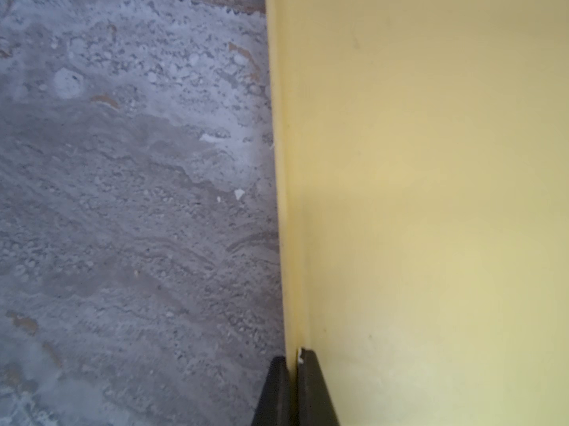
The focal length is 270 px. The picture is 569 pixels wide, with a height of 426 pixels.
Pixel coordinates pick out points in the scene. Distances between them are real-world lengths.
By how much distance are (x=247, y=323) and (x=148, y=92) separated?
0.086m

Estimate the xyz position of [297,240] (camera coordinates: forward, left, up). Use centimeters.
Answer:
(9.3, -0.5, -0.9)

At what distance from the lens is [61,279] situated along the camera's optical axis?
9.8 centimetres

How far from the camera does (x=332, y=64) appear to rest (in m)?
0.092

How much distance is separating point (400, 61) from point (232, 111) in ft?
0.203

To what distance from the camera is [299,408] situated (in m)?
0.076

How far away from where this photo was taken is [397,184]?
0.092 meters

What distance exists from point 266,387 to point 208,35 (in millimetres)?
111

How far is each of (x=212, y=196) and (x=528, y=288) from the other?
0.117m

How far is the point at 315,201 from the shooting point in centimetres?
9.2

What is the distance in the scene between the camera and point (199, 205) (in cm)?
9.8

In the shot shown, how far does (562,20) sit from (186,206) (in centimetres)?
14.7

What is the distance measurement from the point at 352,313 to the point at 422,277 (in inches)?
1.09

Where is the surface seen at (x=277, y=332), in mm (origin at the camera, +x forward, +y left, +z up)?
(98, 2, -41)

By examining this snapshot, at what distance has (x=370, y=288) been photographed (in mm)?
93

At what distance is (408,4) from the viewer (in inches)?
3.59

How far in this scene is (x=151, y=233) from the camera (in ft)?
0.321

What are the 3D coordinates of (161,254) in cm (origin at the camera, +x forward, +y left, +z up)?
(9.8, 4.4, -1.4)
